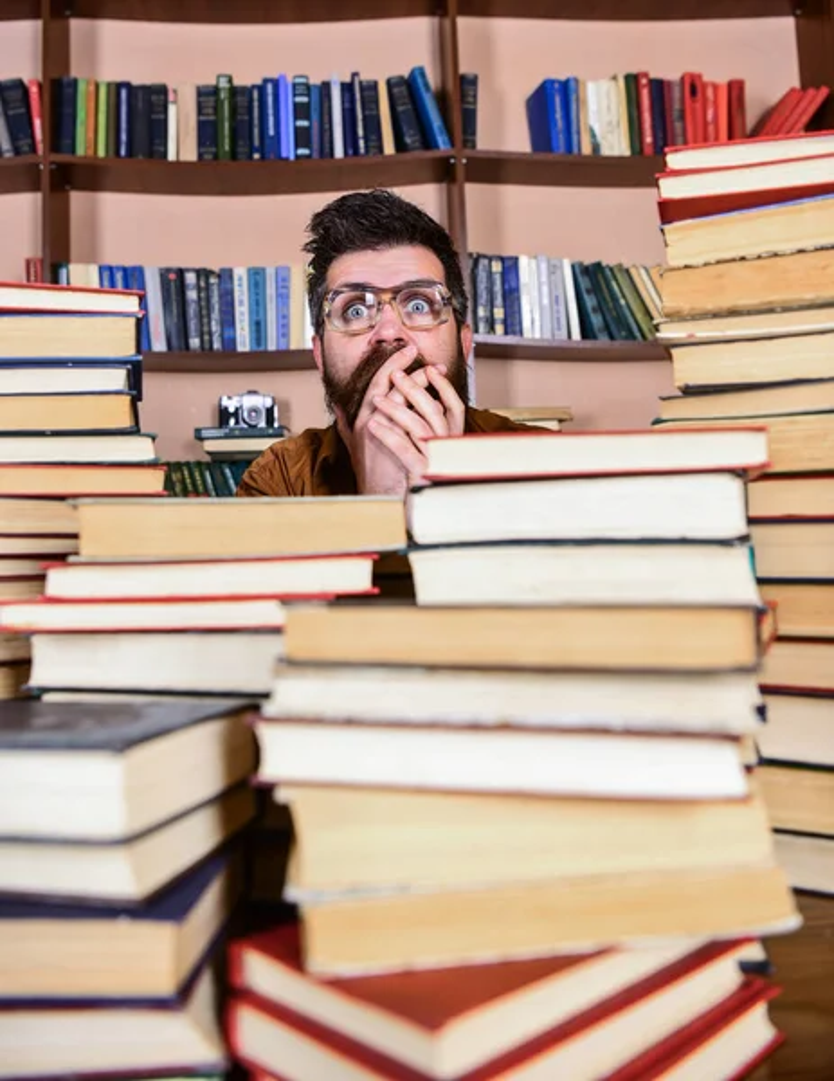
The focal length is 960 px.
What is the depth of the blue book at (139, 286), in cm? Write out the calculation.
Edge pixels: (134, 265), (143, 351)
Physical span ≈ 22.4 cm
Span in pixels = √((143 - 134)² + (351 - 265)²) = 86 px
Distance from the camera = focal length · physical span / span in pixels = 960 · 22.4 / 86 = 250.0 cm
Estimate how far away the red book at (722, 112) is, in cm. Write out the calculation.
Edge pixels: (721, 82), (722, 143)
Physical span ≈ 16.5 cm
Span in pixels = √((722 - 721)² + (143 - 82)²) = 61 px
Distance from the camera = focal length · physical span / span in pixels = 960 · 16.5 / 61 = 259.7 cm
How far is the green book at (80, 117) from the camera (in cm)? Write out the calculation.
Edge pixels: (81, 78), (80, 156)
Physical span ≈ 19.9 cm
Span in pixels = √((81 - 80)² + (156 - 78)²) = 78 px
Distance from the camera = focal length · physical span / span in pixels = 960 · 19.9 / 78 = 244.9 cm
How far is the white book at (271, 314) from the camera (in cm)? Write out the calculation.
Edge pixels: (270, 267), (271, 350)
Physical span ≈ 21.9 cm
Span in pixels = √((271 - 270)² + (350 - 267)²) = 83 px
Distance from the camera = focal length · physical span / span in pixels = 960 · 21.9 / 83 = 253.3 cm
